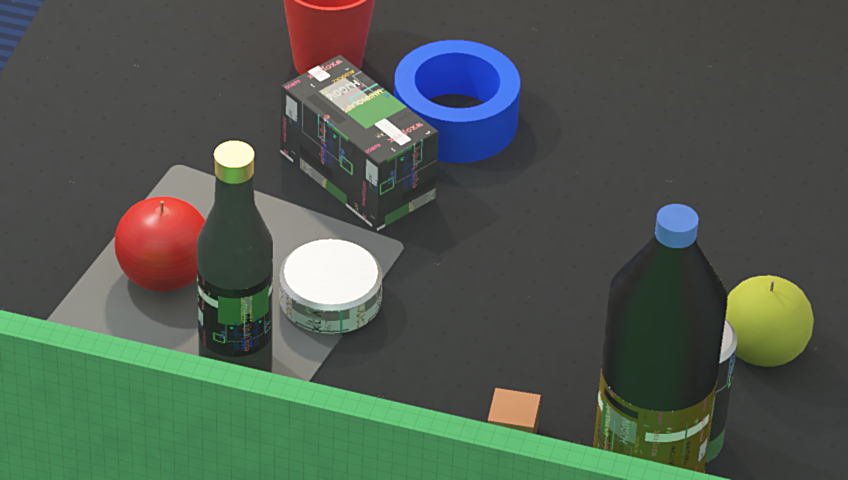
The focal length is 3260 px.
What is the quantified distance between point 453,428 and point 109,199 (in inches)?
31.15

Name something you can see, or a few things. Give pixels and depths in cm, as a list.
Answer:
- box [359,142]: 275.9 cm
- bottle [662,349]: 238.9 cm

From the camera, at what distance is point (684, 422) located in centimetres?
244.6

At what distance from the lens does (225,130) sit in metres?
2.882

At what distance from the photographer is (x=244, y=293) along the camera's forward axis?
2.571 metres

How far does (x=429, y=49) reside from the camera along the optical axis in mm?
2898

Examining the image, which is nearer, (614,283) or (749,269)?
(614,283)

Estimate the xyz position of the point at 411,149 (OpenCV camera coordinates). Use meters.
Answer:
(-0.011, -0.077, 2.761)

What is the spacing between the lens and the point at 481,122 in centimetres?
283.5

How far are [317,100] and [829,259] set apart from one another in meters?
0.459

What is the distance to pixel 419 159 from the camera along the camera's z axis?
2777mm

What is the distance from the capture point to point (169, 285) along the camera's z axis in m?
2.696

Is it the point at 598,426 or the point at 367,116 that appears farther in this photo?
the point at 367,116

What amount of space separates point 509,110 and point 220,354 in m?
0.391

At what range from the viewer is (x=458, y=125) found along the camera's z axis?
111.49 inches

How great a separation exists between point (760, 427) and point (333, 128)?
1.469 feet

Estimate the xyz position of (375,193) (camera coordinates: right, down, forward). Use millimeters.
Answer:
(-41, -39, 2767)
